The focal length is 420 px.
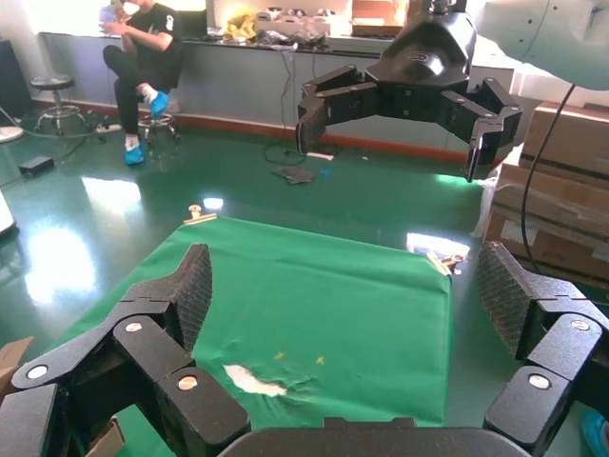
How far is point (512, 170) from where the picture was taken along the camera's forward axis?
173.5cm

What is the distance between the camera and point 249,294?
0.733 m

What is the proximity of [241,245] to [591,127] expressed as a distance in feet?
4.912

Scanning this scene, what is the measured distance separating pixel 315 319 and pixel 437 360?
20.2cm

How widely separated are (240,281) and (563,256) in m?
1.654

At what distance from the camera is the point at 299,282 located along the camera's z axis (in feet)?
2.499

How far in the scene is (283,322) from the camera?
0.683m

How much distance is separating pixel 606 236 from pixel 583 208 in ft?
0.524

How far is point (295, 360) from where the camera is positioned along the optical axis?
61.9 centimetres

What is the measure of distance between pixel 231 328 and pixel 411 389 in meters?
0.292

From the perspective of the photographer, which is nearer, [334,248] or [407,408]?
[407,408]

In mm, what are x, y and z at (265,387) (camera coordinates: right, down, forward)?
(-55, 224, 580)

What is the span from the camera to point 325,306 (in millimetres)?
714

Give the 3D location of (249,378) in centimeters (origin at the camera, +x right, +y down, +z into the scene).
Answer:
(-7.8, 21.6, 59.4)

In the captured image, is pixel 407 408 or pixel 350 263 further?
pixel 350 263

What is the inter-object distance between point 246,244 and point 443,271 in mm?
395

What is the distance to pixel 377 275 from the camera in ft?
2.562

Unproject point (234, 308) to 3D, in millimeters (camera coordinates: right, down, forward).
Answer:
(-118, 137, 707)

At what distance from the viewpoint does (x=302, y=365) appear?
61.3 centimetres

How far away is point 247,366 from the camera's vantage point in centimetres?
61.1
